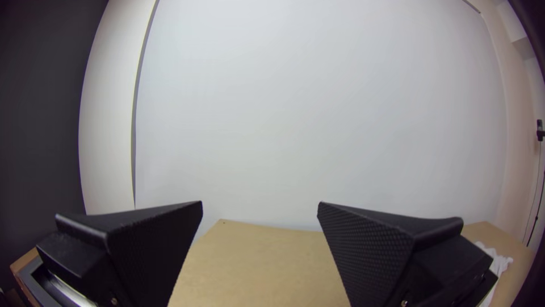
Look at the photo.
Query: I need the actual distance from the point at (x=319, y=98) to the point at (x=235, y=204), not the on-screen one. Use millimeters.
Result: 420
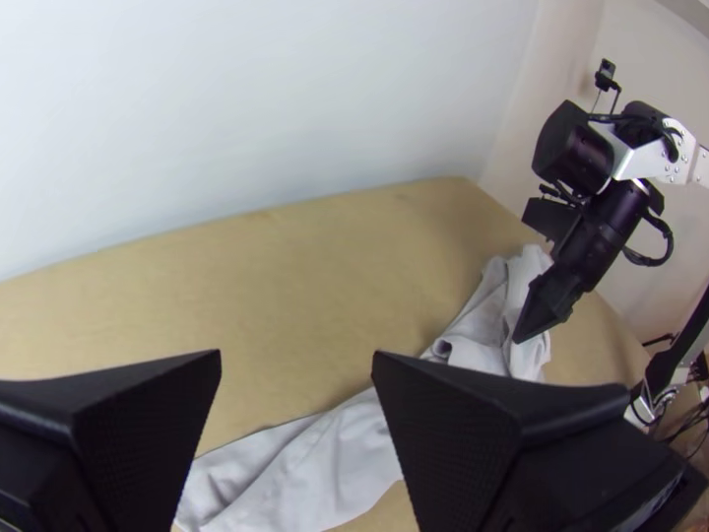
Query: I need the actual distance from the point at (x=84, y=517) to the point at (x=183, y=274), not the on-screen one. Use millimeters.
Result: 418
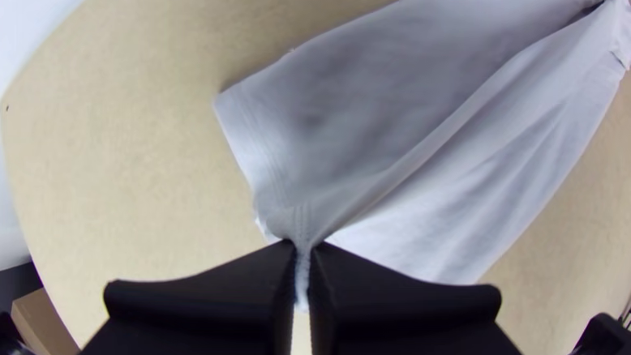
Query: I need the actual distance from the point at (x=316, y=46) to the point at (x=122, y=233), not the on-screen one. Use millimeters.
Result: 188
